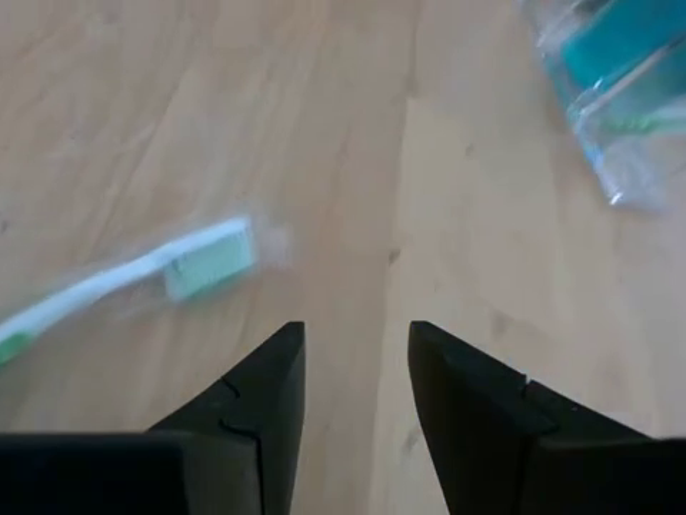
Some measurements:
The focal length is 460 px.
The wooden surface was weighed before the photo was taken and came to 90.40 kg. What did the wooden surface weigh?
The wooden surface weighed 90.40 kg.
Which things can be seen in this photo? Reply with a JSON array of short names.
["toothbrush", "clear plastic package", "wooden surface", "black gripper fingers"]
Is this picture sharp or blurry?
It is blurry, with the objects on the table looking soft and smeared.
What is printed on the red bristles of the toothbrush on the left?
The bristles of that toothbrush are pale green, not red, and no printing can be seen on them.
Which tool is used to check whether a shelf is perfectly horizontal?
A spirit level
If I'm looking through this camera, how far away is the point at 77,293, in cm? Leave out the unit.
12
